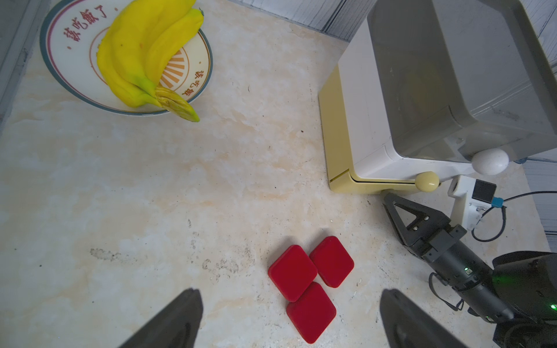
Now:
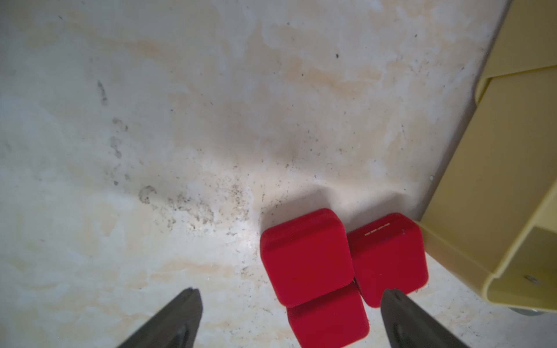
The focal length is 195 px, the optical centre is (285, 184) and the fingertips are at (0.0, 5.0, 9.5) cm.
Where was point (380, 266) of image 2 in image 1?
[327, 262]
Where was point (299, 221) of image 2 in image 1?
[280, 256]
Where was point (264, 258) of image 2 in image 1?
[272, 276]
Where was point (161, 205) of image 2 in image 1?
[213, 268]
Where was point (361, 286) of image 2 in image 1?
[322, 276]
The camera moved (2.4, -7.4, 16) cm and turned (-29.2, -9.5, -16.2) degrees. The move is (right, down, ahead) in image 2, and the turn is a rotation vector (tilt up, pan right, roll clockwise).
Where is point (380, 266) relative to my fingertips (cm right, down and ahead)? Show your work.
Same point in image 1: (327, 262)
Lens distortion: small
Without the rotation = (327, 262) rotated by (29.2, 9.5, 16.2) degrees = (349, 174)
Parallax in y = 174 − 266 = -92 px
Pixels from centre = 174 − 184 = -10 px
Depth = (focal length × move down − pixels from centre × move ahead) ÷ parallax = (195 × (-7.4) − (-10) × 16) ÷ (-92) = (-1443 − (-160)) ÷ (-92) = -1283 ÷ (-92) = 13.9 cm
Right of the camera ≈ 6.8 cm
Down from the camera ≈ 5.4 cm
Offset = (right, down, depth) − fingertips = (6.8, 5.4, 13.9) − (0.0, 5.0, 9.5) = (6.8, 0.4, 4.4) cm
Would the fingertips close on that exact spot? no
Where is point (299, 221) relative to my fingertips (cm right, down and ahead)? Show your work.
Same point in image 1: (280, 256)
Lens distortion: small, but non-square pixels can throw off triangulation
Depth by eye ≈ 13.8 cm
Right of the camera = (x − centre x) × depth ÷ focal length = (299 − 285) × 13.8 ÷ 195 = 1.0 cm
Down from the camera = (y − centre y) × depth ÷ focal length = (221 − 184) × 13.8 ÷ 195 = 2.6 cm
Offset = (right, down, depth) − fingertips = (1.0, 2.6, 13.8) − (0.0, 5.0, 9.5) = (1.0, -2.4, 4.3) cm
Would the fingertips close on that exact spot? no
